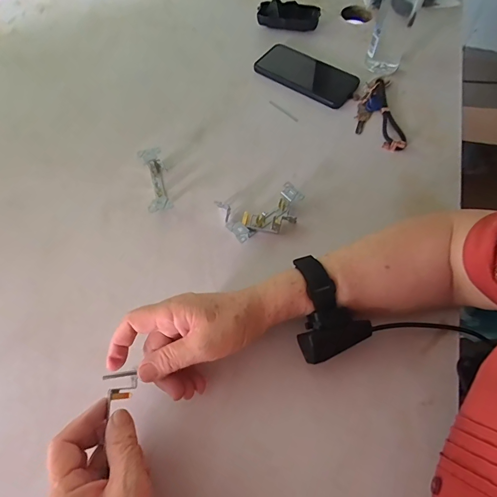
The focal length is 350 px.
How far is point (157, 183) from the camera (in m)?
0.465
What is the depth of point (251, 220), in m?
0.438
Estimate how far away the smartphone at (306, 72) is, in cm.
58.5
